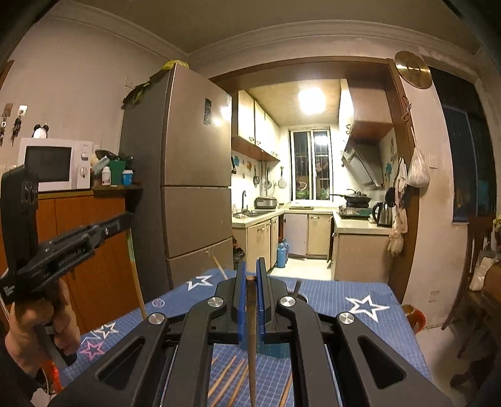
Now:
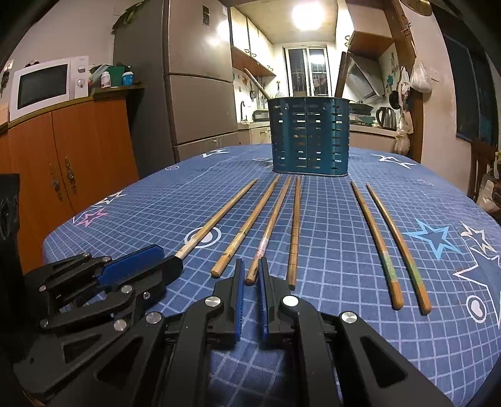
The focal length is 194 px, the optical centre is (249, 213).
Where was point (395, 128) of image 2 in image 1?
[390, 225]
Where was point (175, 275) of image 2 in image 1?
out of view
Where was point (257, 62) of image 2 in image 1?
[261, 150]
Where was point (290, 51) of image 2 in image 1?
[295, 133]
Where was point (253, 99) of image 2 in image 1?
[256, 185]
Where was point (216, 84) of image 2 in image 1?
[211, 191]
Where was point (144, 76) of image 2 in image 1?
[143, 174]
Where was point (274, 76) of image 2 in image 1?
[278, 161]
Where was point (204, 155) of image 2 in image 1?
[190, 285]
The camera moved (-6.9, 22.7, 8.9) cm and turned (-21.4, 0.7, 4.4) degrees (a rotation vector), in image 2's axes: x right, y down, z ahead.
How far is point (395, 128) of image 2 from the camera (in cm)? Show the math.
Match in image 1: (390, 225)
Lens distortion: too large to triangulate
Depth by eye ≈ 116.4 cm
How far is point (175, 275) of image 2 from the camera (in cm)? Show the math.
Match in image 1: out of view, so can't triangulate
Depth by eye ≈ 12.8 cm
